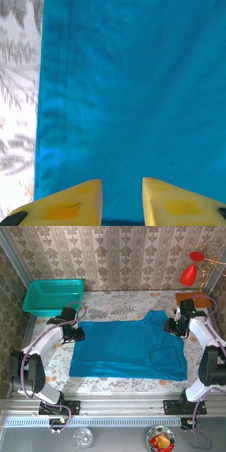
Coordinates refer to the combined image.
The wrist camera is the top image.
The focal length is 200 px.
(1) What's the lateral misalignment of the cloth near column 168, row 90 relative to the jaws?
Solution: Right by 4.4 centimeters
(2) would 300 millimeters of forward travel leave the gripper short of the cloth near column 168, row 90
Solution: No
